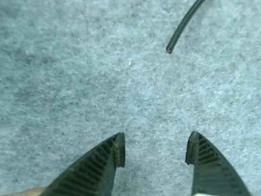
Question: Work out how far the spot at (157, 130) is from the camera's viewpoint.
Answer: 14.4 centimetres.

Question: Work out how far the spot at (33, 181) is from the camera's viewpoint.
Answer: 14.1 centimetres.

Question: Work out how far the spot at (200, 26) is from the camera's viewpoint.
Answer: 13.0 centimetres.

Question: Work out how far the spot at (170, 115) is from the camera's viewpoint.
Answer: 14.2 centimetres.

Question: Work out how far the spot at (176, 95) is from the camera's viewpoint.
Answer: 13.9 centimetres.

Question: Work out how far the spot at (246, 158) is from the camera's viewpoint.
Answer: 15.7 centimetres.

